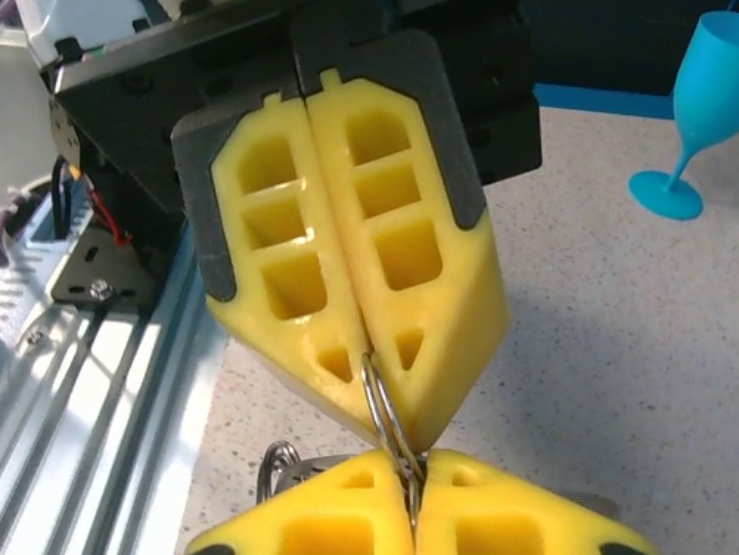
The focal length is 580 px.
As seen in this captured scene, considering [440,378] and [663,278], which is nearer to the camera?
[440,378]

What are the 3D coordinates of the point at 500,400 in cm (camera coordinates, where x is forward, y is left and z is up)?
(38.6, -8.9, -8.3)

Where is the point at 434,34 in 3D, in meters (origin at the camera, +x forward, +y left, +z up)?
(0.134, -0.015, 0.057)

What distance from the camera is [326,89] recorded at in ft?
0.361

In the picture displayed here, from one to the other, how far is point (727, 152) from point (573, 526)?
69.8 centimetres

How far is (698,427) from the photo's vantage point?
1.251ft

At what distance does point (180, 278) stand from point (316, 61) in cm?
35.7

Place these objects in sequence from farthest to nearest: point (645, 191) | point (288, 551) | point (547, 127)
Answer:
point (547, 127), point (645, 191), point (288, 551)

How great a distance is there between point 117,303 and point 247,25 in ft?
1.108

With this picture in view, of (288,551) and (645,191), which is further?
(645,191)

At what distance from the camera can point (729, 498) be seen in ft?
1.142

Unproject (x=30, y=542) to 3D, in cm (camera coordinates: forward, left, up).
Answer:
(31.1, 17.6, -13.7)

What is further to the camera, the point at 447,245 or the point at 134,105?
the point at 134,105

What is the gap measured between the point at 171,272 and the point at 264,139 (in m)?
0.361

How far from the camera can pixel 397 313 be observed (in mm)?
95

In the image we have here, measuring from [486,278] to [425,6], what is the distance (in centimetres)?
7.0

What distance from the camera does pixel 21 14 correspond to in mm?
344

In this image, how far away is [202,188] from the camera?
0.360 feet

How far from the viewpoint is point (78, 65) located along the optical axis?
12.7 centimetres

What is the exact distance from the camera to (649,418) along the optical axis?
1.260 feet

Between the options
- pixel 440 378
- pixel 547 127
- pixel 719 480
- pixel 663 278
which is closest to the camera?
pixel 440 378

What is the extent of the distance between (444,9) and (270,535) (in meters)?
0.114

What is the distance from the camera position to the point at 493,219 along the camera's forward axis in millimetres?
514
